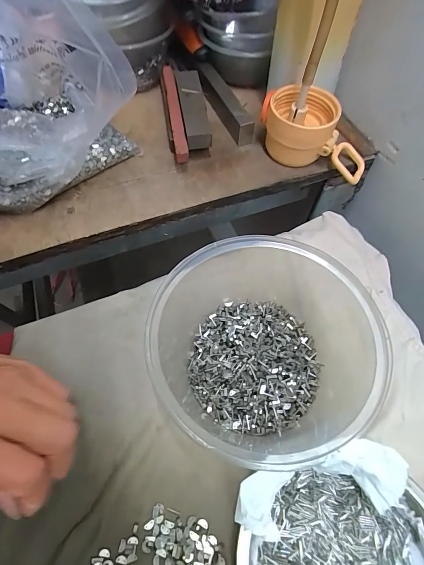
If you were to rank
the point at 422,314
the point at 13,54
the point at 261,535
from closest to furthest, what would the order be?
the point at 261,535 < the point at 13,54 < the point at 422,314

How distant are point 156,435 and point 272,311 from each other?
0.128 meters

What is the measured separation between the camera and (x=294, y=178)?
31.7 centimetres

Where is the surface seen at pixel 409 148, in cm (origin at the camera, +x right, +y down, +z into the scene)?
(18.7, -12.7, 30.5)

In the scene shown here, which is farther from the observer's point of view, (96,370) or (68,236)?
(68,236)

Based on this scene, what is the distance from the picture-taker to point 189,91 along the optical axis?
33.4 centimetres

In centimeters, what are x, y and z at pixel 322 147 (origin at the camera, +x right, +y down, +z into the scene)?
(10.3, -12.7, 30.2)

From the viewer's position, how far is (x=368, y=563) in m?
0.194

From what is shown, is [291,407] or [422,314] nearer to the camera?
[291,407]

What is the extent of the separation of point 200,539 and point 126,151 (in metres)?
0.325

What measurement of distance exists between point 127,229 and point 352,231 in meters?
0.223

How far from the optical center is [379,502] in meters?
0.193

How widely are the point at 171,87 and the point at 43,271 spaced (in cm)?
23.9

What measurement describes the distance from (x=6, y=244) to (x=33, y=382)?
0.142 m

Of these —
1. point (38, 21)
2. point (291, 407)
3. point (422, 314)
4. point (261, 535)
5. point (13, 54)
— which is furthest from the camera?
point (422, 314)

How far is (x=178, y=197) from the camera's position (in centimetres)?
30.4

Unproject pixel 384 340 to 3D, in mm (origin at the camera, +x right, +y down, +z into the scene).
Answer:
(102, 34, 190)

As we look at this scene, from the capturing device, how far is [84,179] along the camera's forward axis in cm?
30.9

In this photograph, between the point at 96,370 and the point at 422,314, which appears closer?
the point at 96,370

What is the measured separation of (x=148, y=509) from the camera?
8.06 inches

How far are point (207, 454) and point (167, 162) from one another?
269mm

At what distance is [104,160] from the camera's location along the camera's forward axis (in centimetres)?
31.1

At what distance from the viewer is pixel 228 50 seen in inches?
13.62
